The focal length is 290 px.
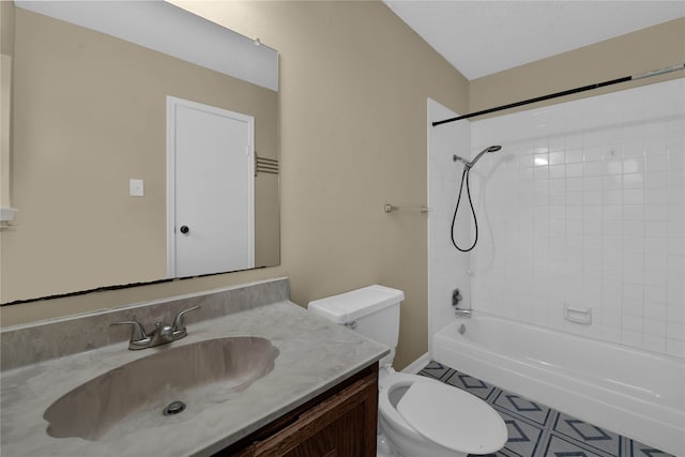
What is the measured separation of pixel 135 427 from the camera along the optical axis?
2.28 ft

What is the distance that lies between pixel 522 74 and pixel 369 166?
1.85 metres

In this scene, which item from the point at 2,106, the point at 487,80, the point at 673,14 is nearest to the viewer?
the point at 2,106

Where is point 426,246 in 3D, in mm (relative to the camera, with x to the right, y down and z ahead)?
(633, 137, 2193)

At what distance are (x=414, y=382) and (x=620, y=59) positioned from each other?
8.76 feet

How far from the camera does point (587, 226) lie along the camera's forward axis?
2.22 metres

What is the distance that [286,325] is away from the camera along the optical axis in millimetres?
1005

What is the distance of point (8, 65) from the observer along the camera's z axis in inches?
28.1

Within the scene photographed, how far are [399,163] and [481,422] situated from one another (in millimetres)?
1440

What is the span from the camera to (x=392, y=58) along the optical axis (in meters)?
1.87

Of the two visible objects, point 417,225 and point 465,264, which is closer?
point 417,225

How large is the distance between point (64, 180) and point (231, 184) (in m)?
0.47

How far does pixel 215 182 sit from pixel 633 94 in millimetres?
2806

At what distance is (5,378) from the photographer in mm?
683

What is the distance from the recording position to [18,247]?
28.6 inches

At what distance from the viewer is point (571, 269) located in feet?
7.54

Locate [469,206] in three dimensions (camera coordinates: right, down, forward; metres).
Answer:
(1.19, -0.21, 2.73)

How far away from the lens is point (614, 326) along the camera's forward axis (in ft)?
6.97

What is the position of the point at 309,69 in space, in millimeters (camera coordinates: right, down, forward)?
(-155, -758, 1385)

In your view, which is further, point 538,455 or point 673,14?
point 673,14

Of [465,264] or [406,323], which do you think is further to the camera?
[465,264]

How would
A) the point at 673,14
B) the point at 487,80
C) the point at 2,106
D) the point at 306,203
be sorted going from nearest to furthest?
the point at 2,106 → the point at 306,203 → the point at 673,14 → the point at 487,80

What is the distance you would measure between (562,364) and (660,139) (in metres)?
1.72
